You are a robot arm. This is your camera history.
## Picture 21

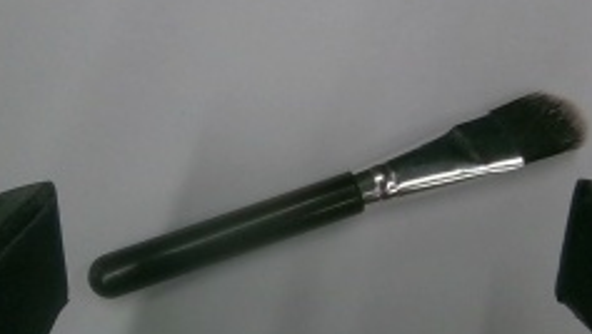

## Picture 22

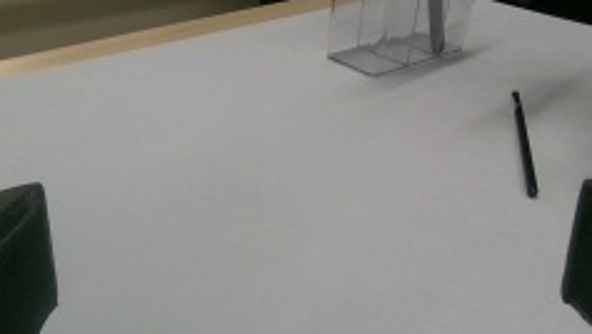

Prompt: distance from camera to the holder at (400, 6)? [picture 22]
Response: Approximately 43.2 cm

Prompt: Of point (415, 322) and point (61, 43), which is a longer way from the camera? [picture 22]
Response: Point (61, 43)

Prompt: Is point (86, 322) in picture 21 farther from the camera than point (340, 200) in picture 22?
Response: No

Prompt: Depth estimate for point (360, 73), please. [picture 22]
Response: Approximately 45.9 cm

